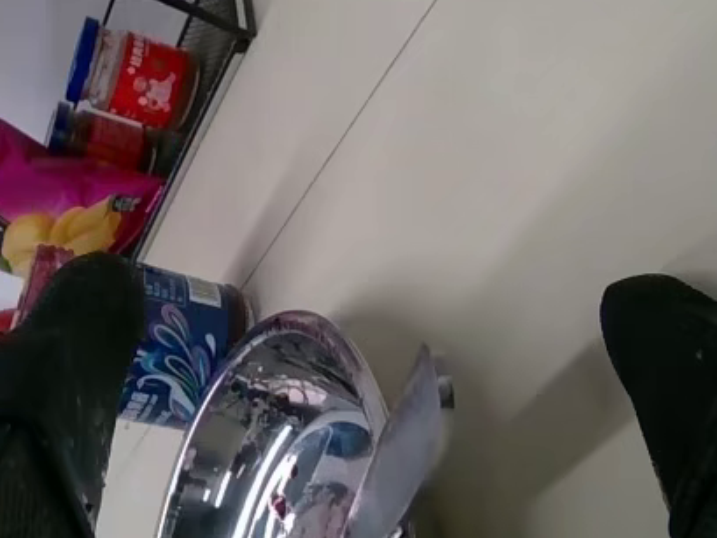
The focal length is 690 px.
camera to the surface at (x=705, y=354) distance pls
0.076 m
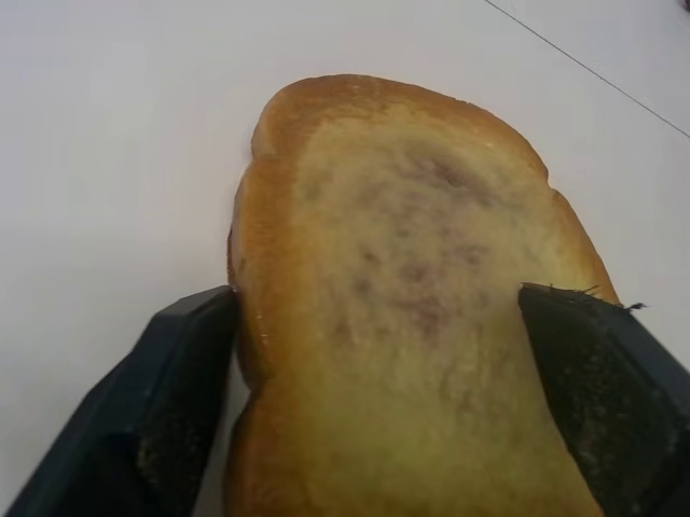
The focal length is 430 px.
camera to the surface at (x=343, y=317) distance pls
0.086 m
